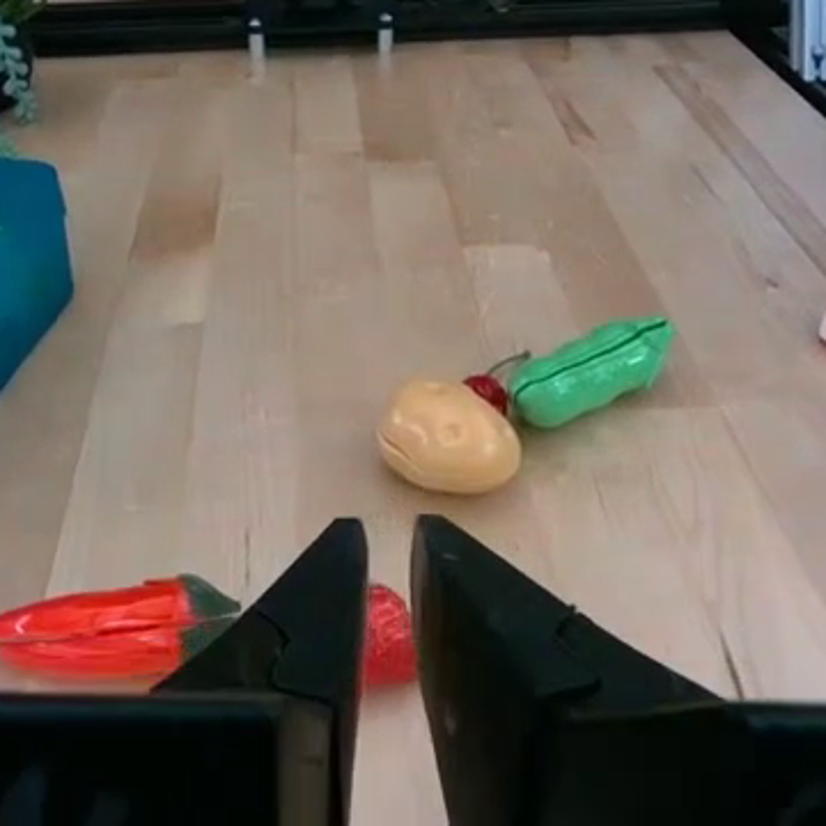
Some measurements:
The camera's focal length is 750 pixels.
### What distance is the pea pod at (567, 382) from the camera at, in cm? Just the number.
30

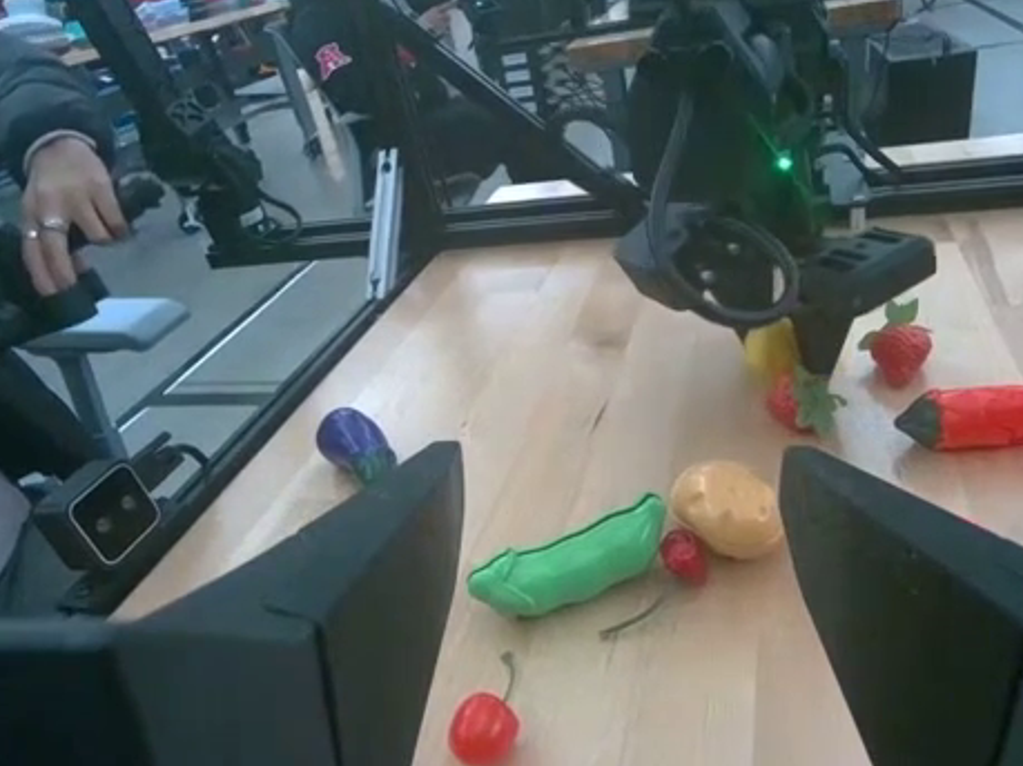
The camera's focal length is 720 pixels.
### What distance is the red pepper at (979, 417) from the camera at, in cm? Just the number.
35

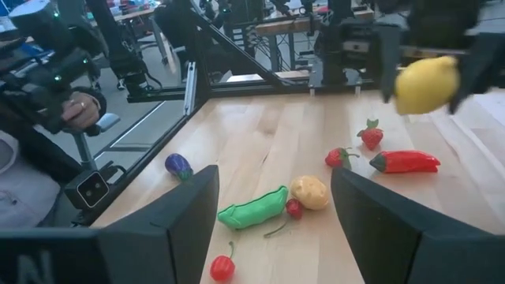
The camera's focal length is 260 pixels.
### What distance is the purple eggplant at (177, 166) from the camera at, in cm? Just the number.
43

